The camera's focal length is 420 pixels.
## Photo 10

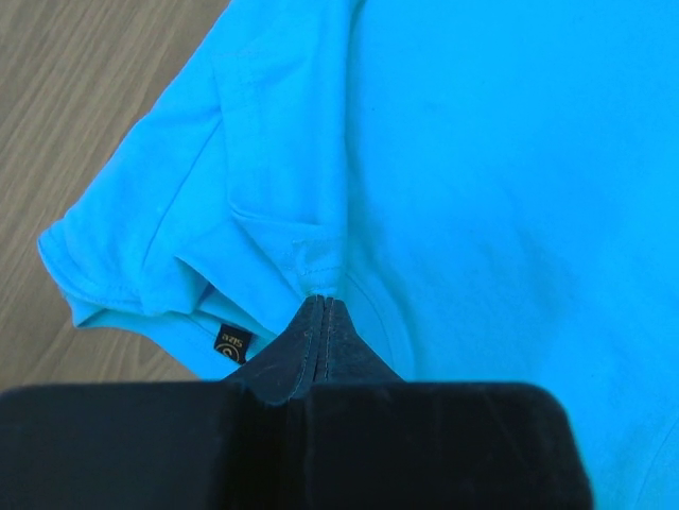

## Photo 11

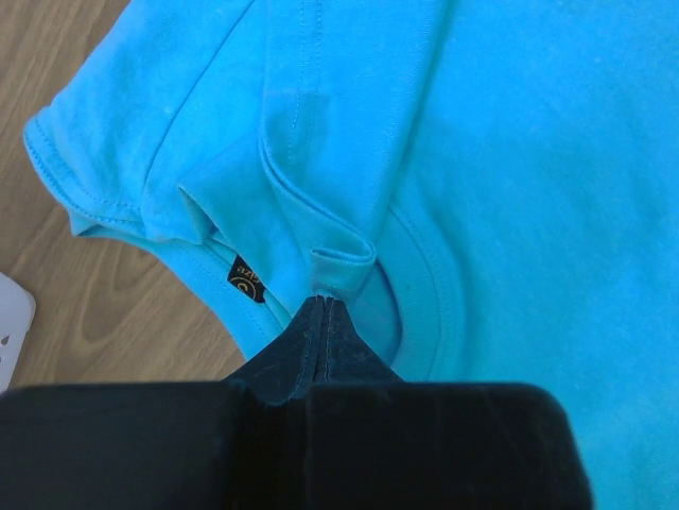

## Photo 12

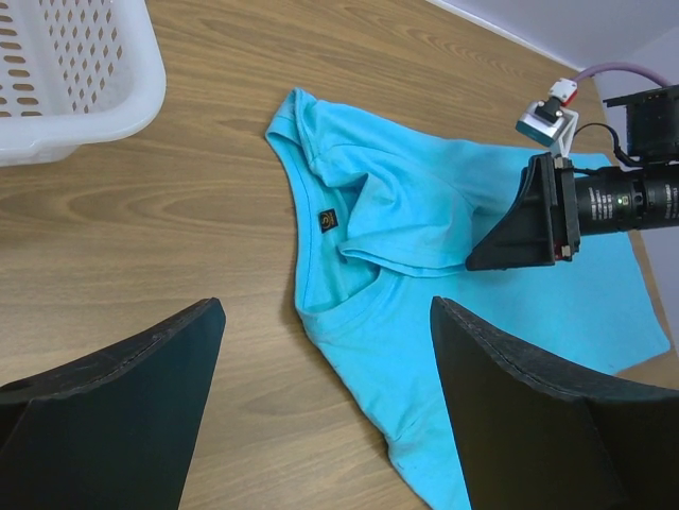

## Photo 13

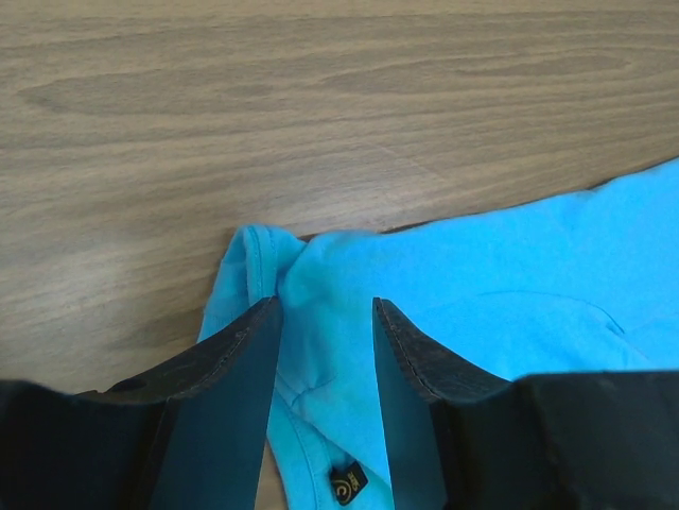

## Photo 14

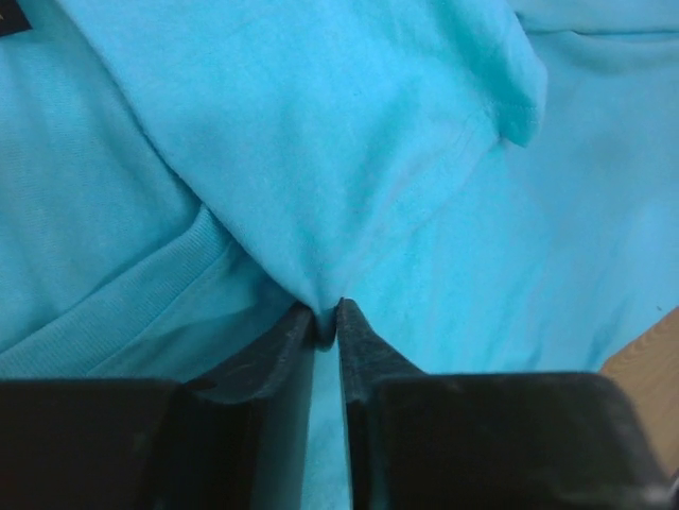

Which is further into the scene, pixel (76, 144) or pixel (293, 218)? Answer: pixel (293, 218)
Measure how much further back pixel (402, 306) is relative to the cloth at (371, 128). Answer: about 1.0 inches
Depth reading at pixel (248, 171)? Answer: about 5.0 inches
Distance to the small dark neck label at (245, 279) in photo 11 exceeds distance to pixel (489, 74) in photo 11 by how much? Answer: about 1.0 inches
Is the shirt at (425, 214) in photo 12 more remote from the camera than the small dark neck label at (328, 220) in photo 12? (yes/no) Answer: yes
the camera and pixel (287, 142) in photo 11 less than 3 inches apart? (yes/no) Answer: no
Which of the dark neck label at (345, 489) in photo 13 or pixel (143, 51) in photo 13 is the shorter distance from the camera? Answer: pixel (143, 51) in photo 13
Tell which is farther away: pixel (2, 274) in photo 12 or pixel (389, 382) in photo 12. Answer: pixel (389, 382) in photo 12
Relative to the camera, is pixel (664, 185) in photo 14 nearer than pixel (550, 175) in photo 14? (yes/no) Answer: no
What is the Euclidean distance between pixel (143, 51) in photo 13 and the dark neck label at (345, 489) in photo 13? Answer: about 7.8 inches
